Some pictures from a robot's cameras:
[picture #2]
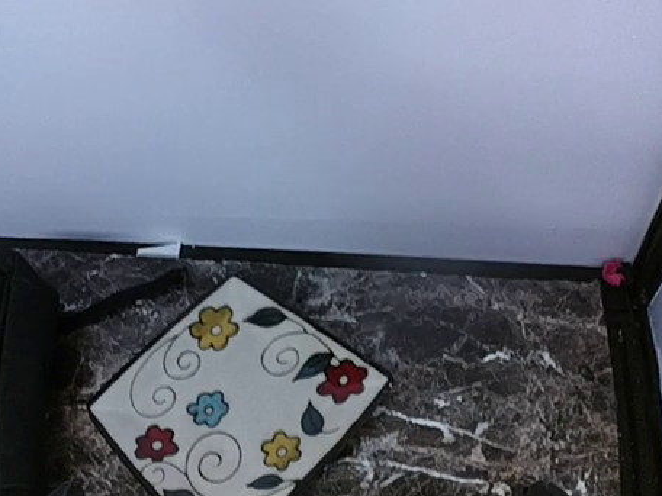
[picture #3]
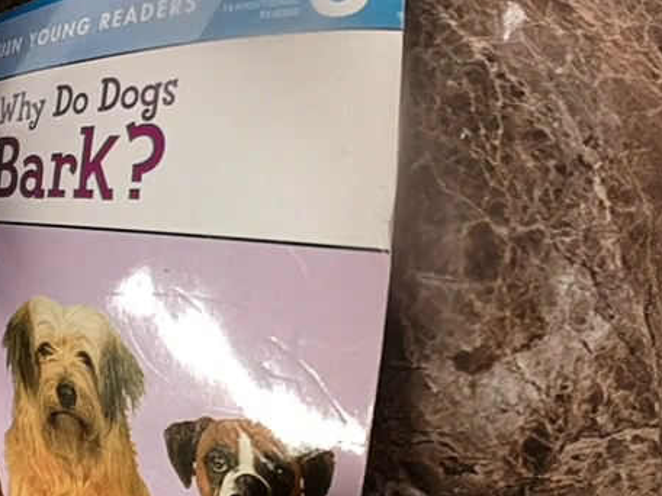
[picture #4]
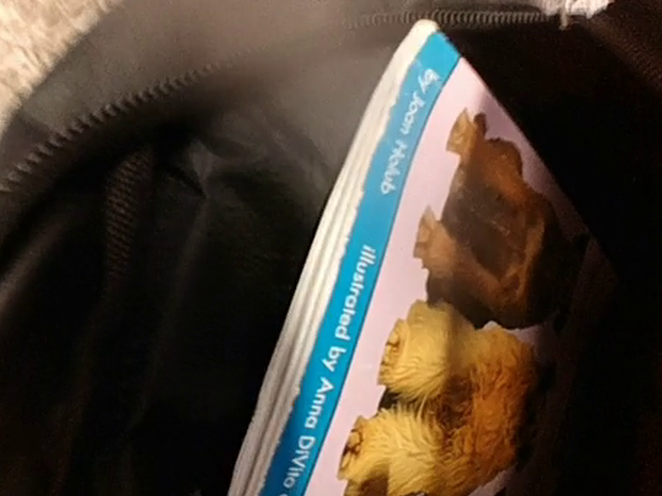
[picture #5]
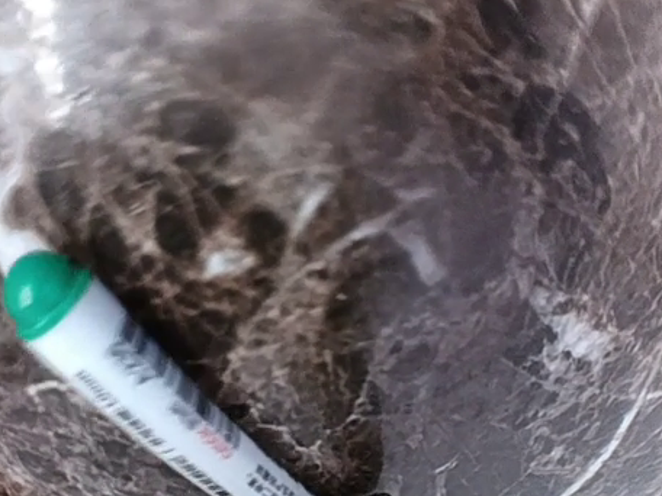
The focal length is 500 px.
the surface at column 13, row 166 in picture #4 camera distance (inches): 3
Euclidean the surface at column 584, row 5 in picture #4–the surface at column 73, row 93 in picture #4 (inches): 12
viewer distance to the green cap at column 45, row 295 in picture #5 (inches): 2
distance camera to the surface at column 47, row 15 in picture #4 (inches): 3
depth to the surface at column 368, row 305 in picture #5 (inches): 3
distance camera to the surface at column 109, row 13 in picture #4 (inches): 4
